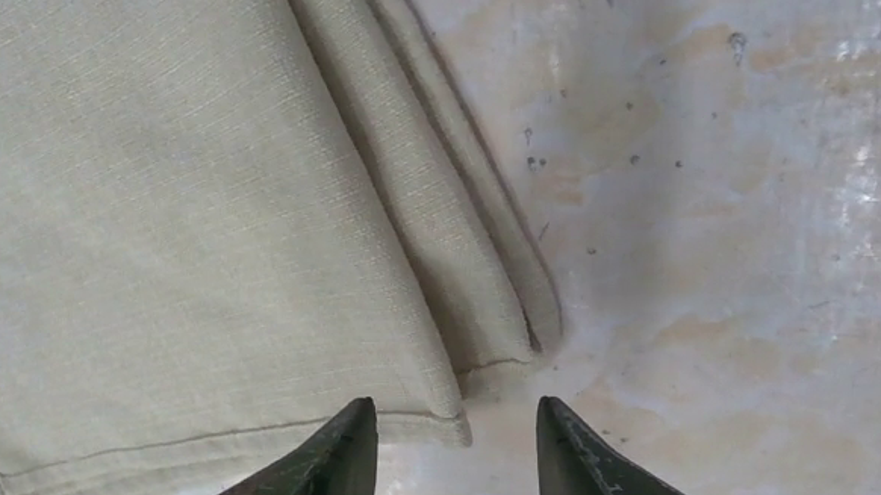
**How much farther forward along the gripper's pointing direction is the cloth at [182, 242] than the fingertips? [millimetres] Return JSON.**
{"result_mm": 70}

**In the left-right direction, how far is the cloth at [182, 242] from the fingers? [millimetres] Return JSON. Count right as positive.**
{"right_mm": -88}

